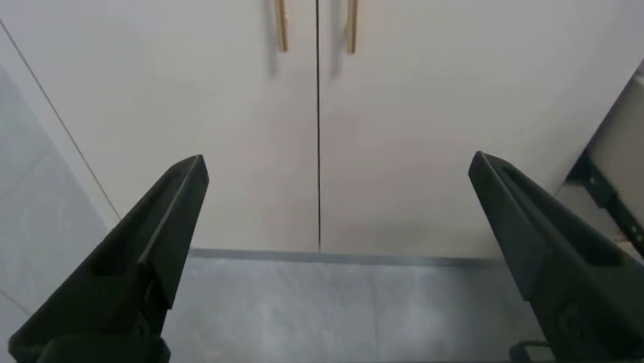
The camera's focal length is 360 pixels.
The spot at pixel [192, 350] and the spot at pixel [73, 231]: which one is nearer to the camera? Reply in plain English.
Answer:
For the spot at pixel [192, 350] versus the spot at pixel [73, 231], closer to the camera is the spot at pixel [73, 231].
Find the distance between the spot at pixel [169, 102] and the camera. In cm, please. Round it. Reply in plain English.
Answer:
In camera coordinates, the spot at pixel [169, 102] has a depth of 48 centimeters.
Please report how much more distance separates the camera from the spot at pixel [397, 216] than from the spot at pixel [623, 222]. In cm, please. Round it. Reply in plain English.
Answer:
How much farther the spot at pixel [397, 216] is than the spot at pixel [623, 222] from the camera: 16 centimeters.
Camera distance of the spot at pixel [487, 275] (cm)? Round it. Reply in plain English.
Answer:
The camera is separated from the spot at pixel [487, 275] by 80 centimeters.
